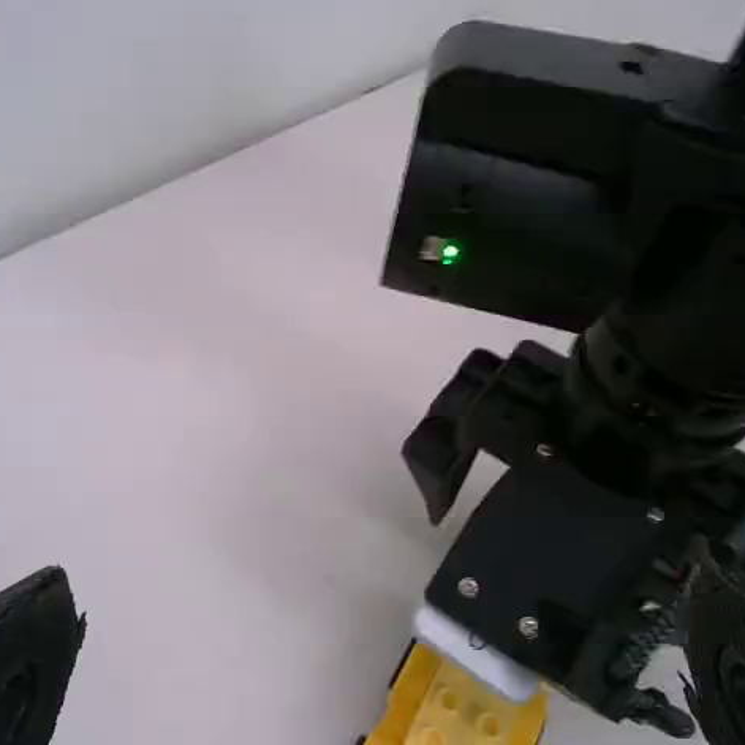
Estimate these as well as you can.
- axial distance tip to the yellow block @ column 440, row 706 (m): 0.075
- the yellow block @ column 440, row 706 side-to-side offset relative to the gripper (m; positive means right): +0.023
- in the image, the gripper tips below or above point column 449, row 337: below
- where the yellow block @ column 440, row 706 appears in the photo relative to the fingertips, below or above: below
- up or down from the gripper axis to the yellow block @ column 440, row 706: down
